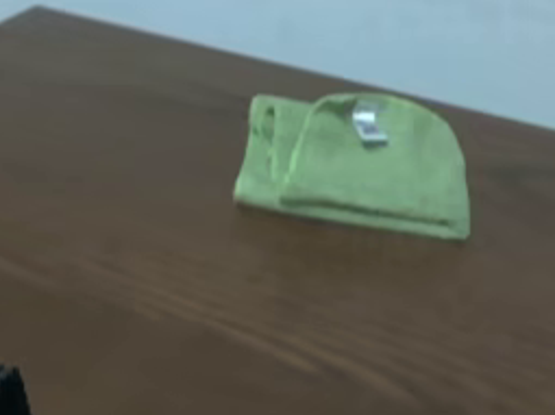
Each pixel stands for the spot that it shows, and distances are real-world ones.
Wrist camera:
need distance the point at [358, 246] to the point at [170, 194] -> 14.0cm.
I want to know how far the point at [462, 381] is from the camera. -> 38.7cm.
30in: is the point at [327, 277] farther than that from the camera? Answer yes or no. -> No.
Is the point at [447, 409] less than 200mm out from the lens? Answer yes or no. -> No.
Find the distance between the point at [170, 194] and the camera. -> 51.6cm.
